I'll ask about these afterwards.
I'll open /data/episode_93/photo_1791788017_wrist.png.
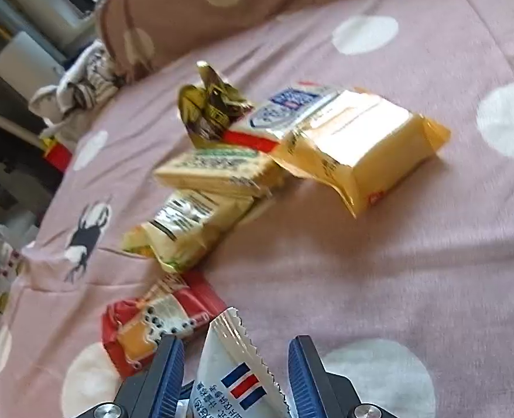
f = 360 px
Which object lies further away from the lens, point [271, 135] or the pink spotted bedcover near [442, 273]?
point [271, 135]
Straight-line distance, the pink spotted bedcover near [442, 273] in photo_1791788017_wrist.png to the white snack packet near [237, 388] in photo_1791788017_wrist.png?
12.0 centimetres
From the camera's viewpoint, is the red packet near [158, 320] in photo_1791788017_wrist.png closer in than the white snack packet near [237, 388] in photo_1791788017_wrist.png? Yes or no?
no
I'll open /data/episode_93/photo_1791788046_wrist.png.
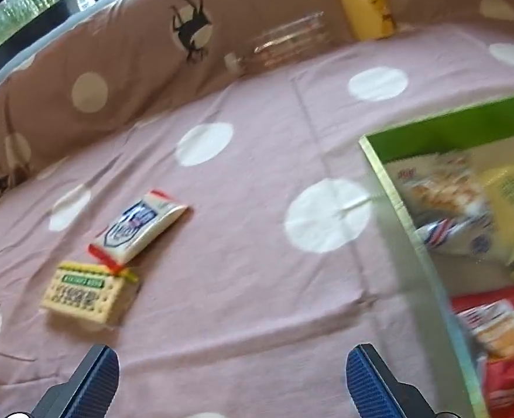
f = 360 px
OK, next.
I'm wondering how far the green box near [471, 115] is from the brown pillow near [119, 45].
52.3 centimetres
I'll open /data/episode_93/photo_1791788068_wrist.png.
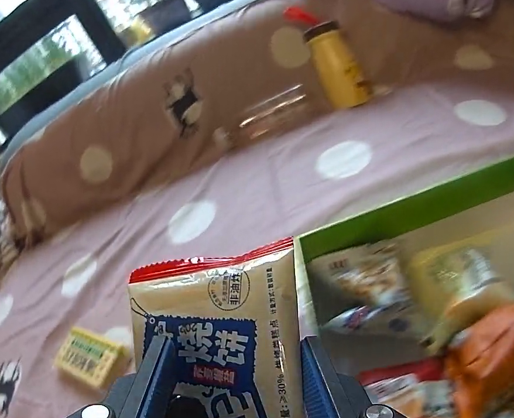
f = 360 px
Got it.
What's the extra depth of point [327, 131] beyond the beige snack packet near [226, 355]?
38.0 centimetres
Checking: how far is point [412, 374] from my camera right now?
19.6 centimetres
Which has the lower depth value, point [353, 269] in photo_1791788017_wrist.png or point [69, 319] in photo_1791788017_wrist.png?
point [353, 269] in photo_1791788017_wrist.png
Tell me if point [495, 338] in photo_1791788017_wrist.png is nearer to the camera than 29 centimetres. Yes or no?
yes
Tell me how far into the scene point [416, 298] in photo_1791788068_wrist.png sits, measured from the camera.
24.5 centimetres
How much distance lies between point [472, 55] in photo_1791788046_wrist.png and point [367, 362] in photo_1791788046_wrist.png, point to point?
42.4 centimetres
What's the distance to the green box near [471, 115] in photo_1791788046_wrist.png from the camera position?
20.2 centimetres
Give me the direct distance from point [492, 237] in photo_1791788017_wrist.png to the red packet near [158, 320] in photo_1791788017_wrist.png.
19.9 centimetres
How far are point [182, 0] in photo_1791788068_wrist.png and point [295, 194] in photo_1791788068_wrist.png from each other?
109.9 centimetres
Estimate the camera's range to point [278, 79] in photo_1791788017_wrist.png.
34.2 centimetres
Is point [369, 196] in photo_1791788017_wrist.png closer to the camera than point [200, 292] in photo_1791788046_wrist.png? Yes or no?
yes
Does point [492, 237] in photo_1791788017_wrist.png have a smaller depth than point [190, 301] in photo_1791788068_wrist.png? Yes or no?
no
